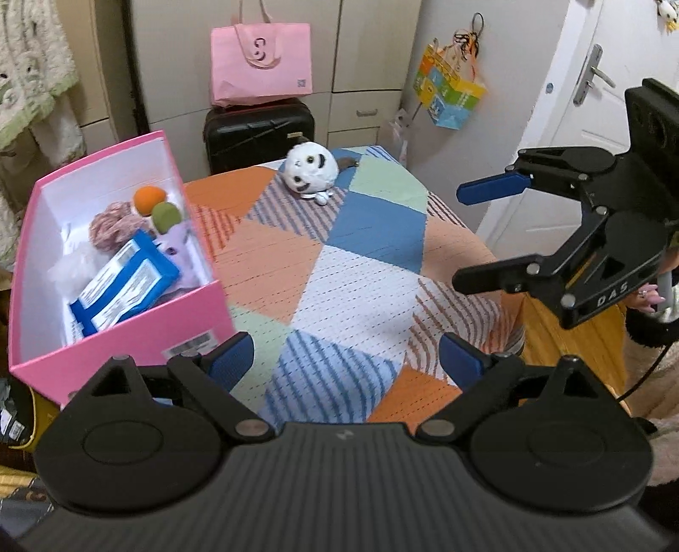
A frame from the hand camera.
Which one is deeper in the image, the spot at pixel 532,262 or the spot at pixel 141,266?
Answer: the spot at pixel 141,266
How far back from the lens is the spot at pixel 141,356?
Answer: 208 mm
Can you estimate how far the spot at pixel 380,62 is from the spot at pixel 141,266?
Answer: 1189 mm
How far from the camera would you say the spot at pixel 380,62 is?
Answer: 1078 mm
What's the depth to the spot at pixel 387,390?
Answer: 284 mm
